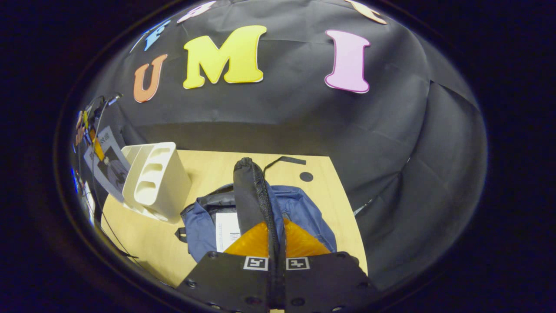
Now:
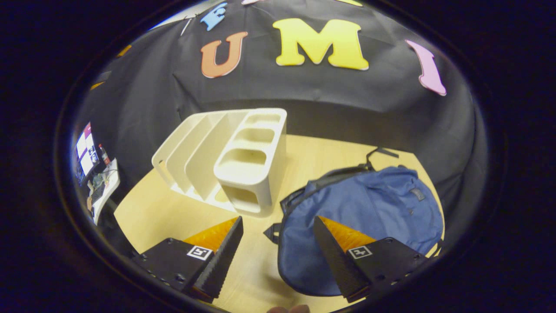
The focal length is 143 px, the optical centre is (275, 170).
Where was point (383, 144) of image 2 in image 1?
[291, 151]
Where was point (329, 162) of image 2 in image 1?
[226, 178]
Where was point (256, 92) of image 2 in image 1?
[171, 116]
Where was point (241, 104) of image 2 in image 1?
[162, 127]
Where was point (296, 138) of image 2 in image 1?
[207, 154]
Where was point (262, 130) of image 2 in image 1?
[156, 164]
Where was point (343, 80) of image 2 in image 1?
[238, 96]
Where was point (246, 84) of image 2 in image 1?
[163, 109]
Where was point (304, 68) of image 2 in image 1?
[205, 88]
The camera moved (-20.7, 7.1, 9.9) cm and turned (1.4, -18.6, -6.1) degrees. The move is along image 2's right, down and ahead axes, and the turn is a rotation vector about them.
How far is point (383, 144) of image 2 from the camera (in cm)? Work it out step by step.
Same point in image 1: (291, 151)
Lens distortion: too large to triangulate
Estimated depth ≈ 50.3 cm
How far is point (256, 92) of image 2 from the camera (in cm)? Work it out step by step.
Same point in image 1: (171, 116)
Lens distortion: too large to triangulate
Estimated depth ≈ 57.4 cm
